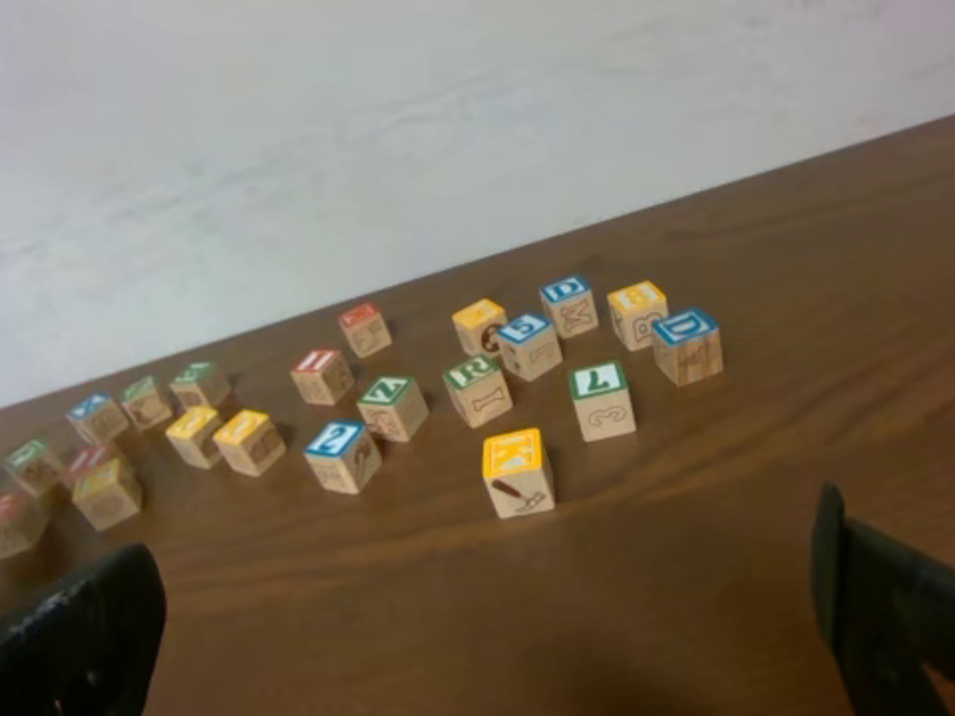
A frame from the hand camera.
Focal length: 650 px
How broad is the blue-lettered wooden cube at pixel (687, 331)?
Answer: about 3.8 centimetres
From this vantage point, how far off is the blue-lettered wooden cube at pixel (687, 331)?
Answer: about 37.1 centimetres
